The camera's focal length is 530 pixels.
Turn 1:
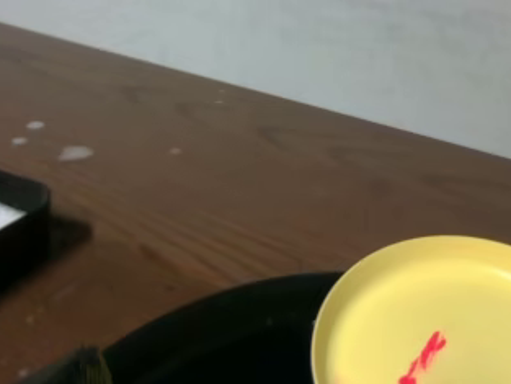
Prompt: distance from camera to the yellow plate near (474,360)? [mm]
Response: About 292 mm

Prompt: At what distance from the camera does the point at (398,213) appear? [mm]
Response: About 457 mm

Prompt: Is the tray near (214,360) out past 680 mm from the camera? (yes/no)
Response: No

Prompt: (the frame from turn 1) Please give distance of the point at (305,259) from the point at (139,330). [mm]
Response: About 131 mm

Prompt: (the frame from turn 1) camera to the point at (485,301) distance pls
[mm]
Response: About 320 mm

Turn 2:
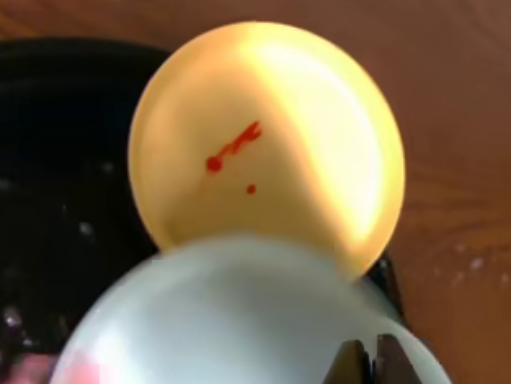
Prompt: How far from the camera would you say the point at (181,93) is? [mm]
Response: About 339 mm

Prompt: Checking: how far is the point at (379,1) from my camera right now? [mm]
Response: About 486 mm

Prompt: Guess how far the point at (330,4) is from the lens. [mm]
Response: About 456 mm

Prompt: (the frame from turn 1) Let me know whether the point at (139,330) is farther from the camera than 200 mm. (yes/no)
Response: Yes

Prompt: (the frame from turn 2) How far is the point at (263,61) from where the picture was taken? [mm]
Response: About 360 mm

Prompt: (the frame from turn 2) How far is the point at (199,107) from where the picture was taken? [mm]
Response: About 345 mm

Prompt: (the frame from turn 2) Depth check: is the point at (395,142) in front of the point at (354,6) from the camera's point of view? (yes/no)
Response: Yes

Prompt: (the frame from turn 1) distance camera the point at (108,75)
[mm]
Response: About 719 mm

